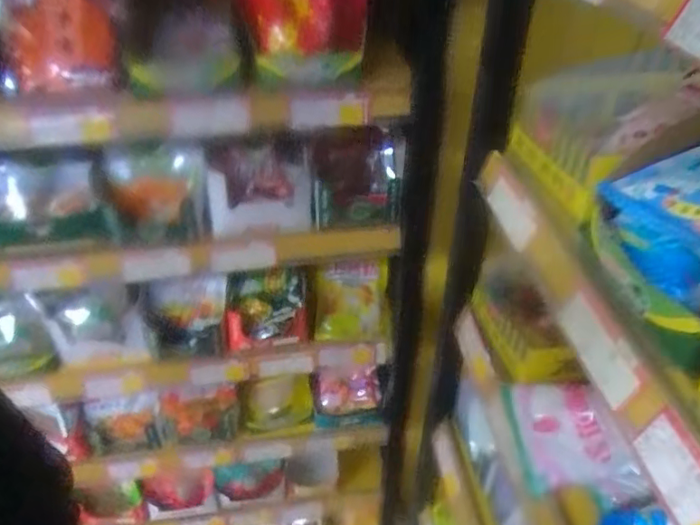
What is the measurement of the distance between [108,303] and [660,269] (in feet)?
2.348

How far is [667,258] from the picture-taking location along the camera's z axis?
1.105 ft

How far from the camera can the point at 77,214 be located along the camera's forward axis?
69.9 cm

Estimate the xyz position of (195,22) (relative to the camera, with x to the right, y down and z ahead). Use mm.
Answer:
(-182, -284, 676)

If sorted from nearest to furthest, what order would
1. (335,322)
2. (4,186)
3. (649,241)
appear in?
(649,241) → (4,186) → (335,322)

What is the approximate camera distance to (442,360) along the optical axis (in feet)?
3.864

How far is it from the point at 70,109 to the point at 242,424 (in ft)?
2.025

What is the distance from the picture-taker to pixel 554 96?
52.7cm

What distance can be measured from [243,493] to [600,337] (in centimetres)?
95.5

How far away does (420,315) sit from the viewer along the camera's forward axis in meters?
1.145

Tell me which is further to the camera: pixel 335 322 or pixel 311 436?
pixel 311 436

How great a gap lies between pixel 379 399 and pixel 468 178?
1.420 ft

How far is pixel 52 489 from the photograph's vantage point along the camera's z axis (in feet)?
1.364

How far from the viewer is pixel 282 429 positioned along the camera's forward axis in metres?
1.022

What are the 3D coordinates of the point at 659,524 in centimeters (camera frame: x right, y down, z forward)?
(21.4, 18.1, 39.5)

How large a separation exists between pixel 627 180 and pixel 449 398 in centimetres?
89.5

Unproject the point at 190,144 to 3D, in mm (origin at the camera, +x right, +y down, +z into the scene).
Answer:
(-195, -144, 697)

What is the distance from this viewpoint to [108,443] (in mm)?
984

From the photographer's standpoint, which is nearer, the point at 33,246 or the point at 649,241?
the point at 649,241

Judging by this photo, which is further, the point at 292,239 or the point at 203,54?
the point at 292,239

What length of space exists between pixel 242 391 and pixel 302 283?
261 mm

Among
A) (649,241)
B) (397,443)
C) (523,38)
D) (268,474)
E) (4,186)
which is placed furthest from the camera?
(397,443)

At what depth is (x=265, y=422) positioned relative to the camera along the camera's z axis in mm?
1021
